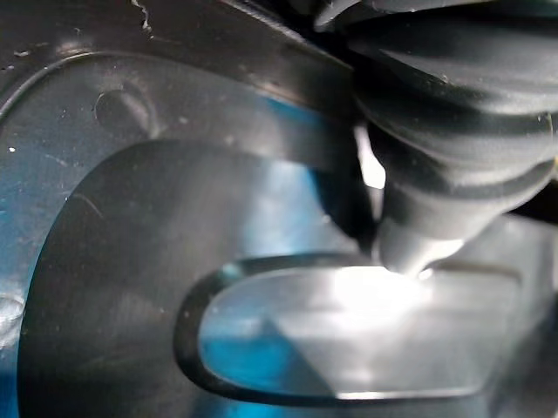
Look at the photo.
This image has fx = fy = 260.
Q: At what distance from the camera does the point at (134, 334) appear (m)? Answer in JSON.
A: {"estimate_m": 0.078}
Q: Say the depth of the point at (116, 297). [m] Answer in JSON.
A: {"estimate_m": 0.075}
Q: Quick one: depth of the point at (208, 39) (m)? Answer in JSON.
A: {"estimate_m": 0.066}
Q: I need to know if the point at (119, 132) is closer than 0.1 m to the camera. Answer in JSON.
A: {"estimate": true}
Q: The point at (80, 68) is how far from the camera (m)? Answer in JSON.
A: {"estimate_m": 0.062}
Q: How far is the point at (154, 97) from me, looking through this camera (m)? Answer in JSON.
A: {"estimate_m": 0.070}
